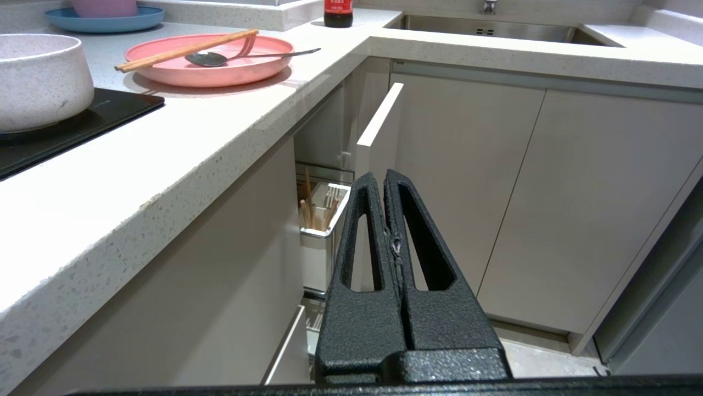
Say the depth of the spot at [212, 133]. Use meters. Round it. 0.29
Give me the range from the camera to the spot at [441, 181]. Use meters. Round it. 0.87
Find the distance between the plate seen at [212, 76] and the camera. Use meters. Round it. 0.37
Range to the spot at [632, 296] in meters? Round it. 0.91
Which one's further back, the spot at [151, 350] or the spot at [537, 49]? spot at [537, 49]
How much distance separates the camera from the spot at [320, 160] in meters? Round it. 0.84
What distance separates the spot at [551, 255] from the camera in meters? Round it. 0.90
